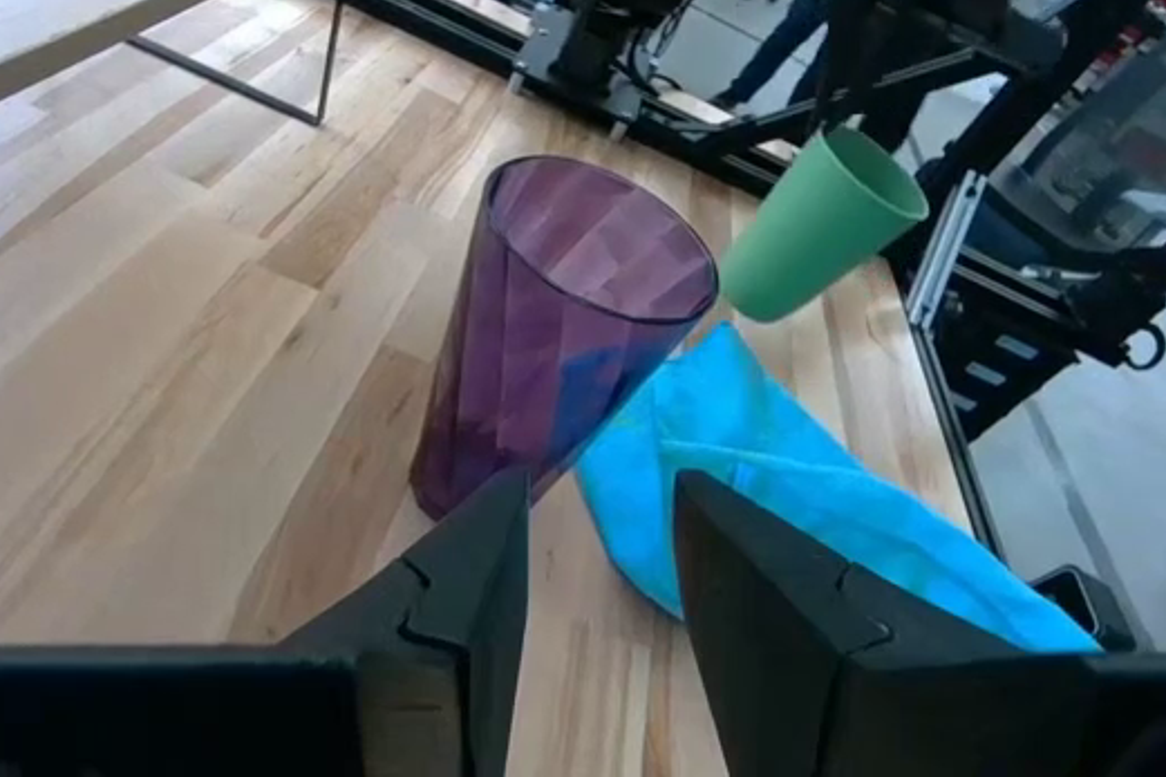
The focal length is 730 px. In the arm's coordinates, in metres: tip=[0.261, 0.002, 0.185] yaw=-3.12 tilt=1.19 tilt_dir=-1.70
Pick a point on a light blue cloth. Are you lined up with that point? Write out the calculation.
Light blue cloth: at (708, 419)
Spot straight below the gripper: below the image
Gap right in the image ≈ 0.164 m
Gap up in the image ≈ 0.240 m
Image right, in the arm's axes = (cos(yaw), sin(yaw)) = (cos(-3.12), sin(-3.12)) = (-1.000, -0.022)
Image up, in the arm's axes = (-sin(yaw), cos(yaw)) = (0.022, -1.000)
Move = gap right × image right + gap up × image up = 0.164 × (-1.000, -0.022) + 0.240 × (0.022, -1.000) = (-0.159, -0.244) m
Target = tip + move = (0.261, 0.002) + (-0.159, -0.244) = (0.102, -0.242) m
Length of the move = √((-0.159)² + (-0.244)²) = 0.291 m
Lined up (within 0.02 m)? 0.291 ≥ 0.02, so no
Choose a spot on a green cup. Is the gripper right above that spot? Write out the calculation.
Green cup: at (842, 204)
Spot straight below the gripper: below the image
Gap right in the image ≈ 0.214 m
Gap up in the image ≈ 0.340 m
Image right, in the arm's axes = (cos(yaw), sin(yaw)) = (cos(-3.12), sin(-3.12)) = (-1.000, -0.022)
Image up, in the arm's axes = (-sin(yaw), cos(yaw)) = (0.022, -1.000)
Move = gap right × image right + gap up × image up = 0.214 × (-1.000, -0.022) + 0.340 × (0.022, -1.000) = (-0.207, -0.345) m
Target = tip + move = (0.261, 0.002) + (-0.207, -0.345) = (0.054, -0.343) m
Length of the move = √((-0.207)² + (-0.345)²) = 0.402 m
Lined up (within 0.02 m)? 0.402 ≥ 0.02, so no
